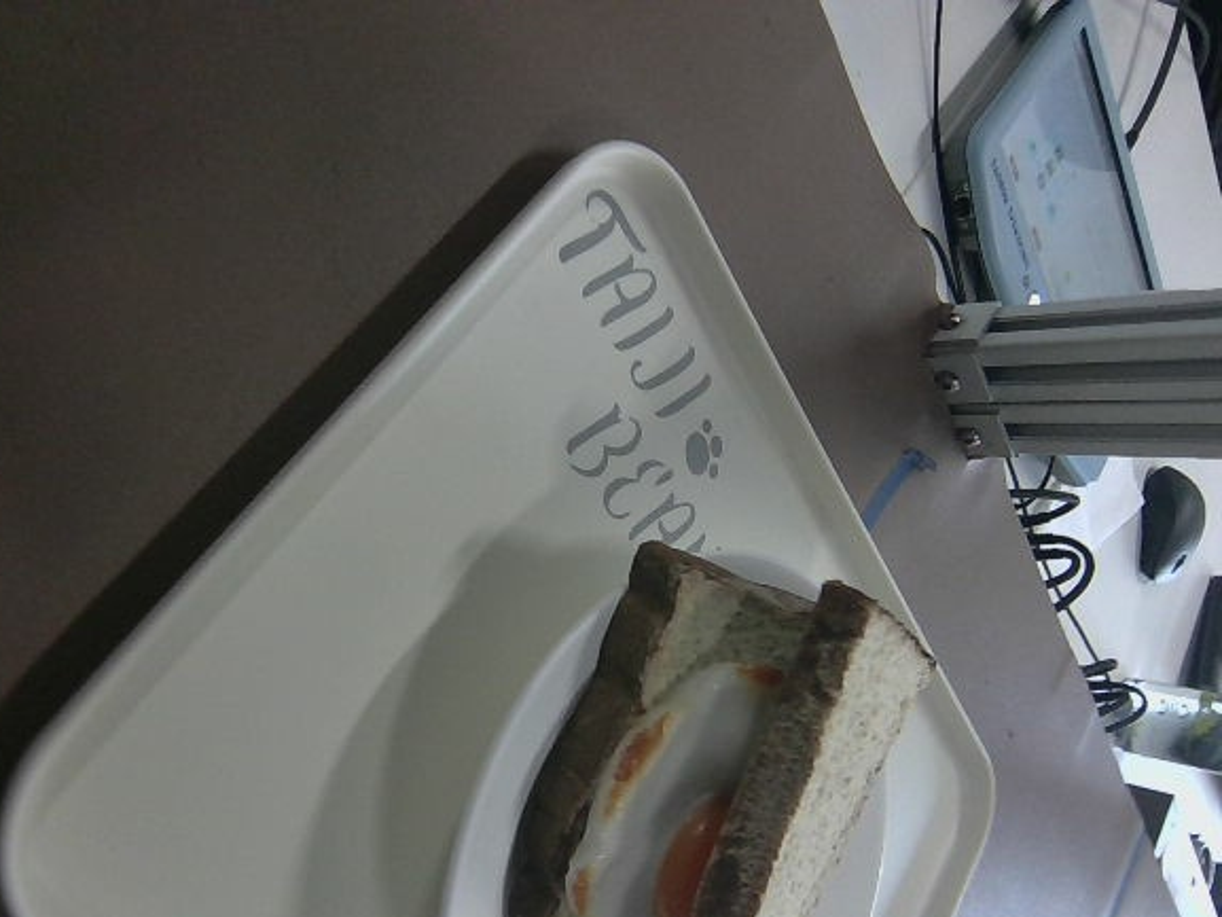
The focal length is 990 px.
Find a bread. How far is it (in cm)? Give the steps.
Position in the image: (848, 668)
Endpoints: (562, 730), (837, 852)
Span in pixels = sqrt((837 - 562)^2 + (852 - 730)^2) = 301 px
True span ≈ 8.4 cm
Depth = focal length * true span / span in pixels = 990 * 8.4 / 301 = 27.6 cm
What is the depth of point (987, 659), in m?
0.46
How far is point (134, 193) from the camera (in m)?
0.24
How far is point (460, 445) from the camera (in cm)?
28.8
